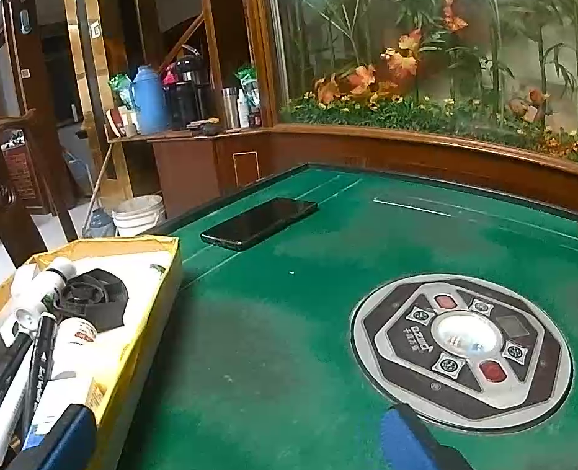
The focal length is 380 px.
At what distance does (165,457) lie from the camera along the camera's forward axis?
7.31 inches

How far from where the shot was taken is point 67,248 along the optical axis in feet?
1.199

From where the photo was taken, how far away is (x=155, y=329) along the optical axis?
0.274 meters

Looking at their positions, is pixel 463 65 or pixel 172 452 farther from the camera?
pixel 463 65

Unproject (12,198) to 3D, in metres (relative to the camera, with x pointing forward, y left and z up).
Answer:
(0.760, 0.668, 0.121)

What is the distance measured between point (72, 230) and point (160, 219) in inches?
40.36

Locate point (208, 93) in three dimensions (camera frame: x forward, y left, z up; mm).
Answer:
(1728, 363, 691)

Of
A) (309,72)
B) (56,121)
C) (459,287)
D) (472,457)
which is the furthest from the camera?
(56,121)

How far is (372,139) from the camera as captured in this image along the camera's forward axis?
1325 millimetres

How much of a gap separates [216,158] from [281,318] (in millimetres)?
1357

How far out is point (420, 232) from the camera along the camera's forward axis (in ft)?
1.510

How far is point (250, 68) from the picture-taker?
5.207ft

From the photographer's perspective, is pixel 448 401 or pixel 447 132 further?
pixel 447 132

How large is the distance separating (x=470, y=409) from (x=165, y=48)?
243.1cm

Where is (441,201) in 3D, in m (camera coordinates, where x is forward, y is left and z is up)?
(0.569, -0.240, 0.060)

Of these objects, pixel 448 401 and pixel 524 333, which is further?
pixel 524 333

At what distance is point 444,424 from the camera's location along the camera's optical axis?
0.655ft

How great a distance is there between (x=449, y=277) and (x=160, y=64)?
86.99 inches

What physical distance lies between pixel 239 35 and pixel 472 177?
1.173 meters

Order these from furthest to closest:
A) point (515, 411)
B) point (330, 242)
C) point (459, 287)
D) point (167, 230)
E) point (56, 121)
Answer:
point (56, 121) → point (167, 230) → point (330, 242) → point (459, 287) → point (515, 411)

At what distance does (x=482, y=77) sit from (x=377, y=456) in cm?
129.7

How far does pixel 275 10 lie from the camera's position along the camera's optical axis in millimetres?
1398

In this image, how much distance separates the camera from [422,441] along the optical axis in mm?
87
